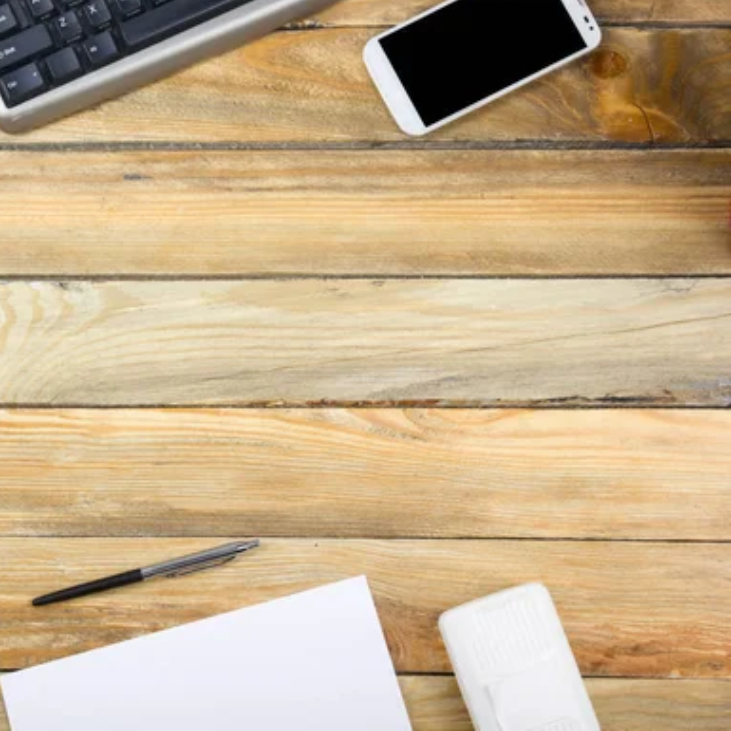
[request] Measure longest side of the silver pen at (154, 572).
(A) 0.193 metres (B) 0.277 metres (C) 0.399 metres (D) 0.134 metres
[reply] D
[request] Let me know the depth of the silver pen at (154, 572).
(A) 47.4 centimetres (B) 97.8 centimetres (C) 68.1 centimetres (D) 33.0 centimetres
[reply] B
